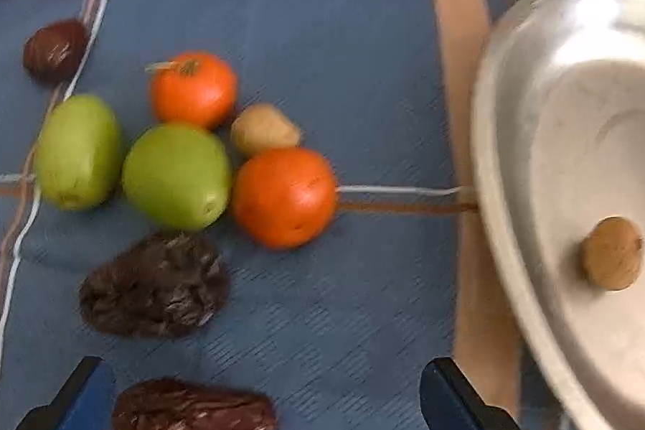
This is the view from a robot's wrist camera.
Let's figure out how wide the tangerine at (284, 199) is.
33 millimetres

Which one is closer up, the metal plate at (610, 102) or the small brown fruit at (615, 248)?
The small brown fruit

